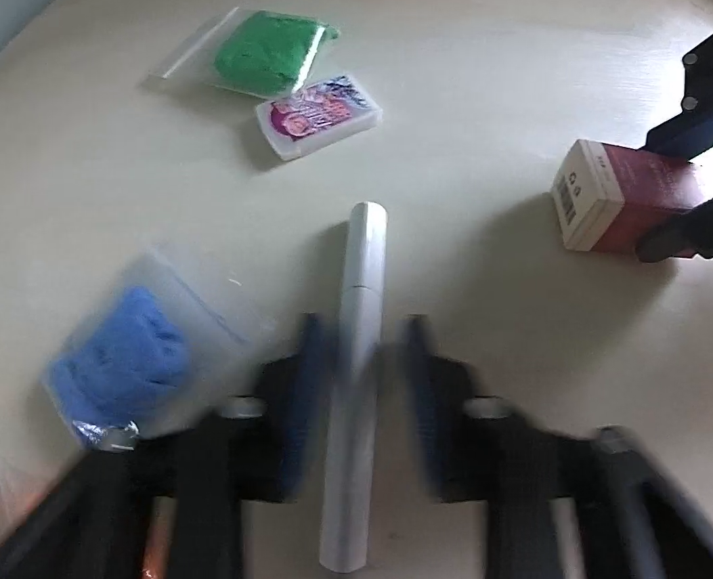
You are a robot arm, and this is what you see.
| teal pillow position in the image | not in view |
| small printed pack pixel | (x=318, y=115) |
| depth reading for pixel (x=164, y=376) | 11.2 centimeters |
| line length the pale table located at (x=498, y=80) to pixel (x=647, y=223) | 9.6 centimeters |
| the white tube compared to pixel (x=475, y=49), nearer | the white tube |
